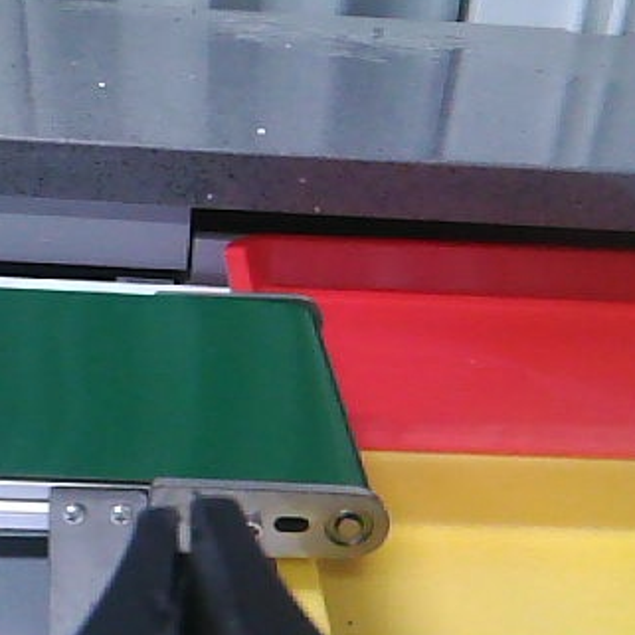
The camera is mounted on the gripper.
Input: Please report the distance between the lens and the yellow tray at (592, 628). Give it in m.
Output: around 0.367 m
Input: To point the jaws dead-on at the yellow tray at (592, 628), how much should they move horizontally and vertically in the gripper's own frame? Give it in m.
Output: 0.150 m to the right and 0.168 m down
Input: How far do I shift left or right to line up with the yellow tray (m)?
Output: 0.150 m to the right
